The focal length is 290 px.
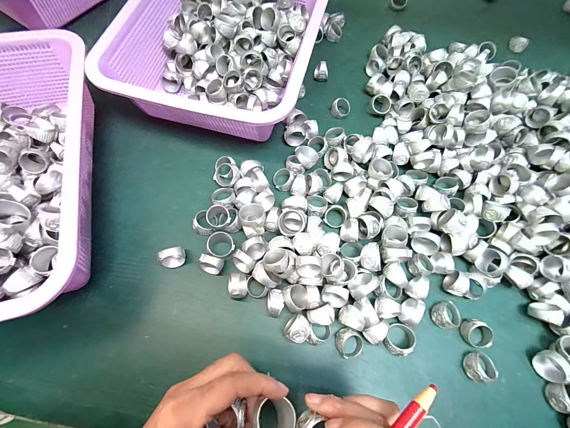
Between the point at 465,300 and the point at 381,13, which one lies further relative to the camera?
the point at 381,13

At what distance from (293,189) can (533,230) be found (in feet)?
0.781

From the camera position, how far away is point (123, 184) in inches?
13.17

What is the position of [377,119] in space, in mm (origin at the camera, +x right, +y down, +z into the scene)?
(124, -125, 381)

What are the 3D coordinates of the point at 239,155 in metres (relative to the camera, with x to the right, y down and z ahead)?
(-0.057, -0.073, 0.357)

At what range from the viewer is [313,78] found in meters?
0.412

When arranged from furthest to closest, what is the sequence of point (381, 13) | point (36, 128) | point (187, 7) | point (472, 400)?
point (381, 13) > point (187, 7) > point (36, 128) > point (472, 400)

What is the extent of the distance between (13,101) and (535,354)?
635 mm

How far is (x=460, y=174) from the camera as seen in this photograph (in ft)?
1.087

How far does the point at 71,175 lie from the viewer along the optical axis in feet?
0.811

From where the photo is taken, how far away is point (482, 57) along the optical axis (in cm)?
40.6

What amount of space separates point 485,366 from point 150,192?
0.388m

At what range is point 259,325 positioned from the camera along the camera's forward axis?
278mm

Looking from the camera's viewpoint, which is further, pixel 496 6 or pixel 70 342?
pixel 496 6

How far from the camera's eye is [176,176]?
34.5 cm

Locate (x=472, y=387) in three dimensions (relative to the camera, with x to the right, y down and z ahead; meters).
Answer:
(0.171, 0.158, 0.261)

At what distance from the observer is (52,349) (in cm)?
26.3

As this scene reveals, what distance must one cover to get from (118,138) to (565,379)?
1.713ft

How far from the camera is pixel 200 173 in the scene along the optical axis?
0.346 metres

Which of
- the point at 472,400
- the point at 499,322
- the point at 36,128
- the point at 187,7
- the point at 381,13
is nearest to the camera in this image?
the point at 472,400

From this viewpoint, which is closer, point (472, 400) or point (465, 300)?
point (472, 400)

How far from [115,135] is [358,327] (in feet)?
1.175

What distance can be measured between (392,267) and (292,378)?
0.142 m
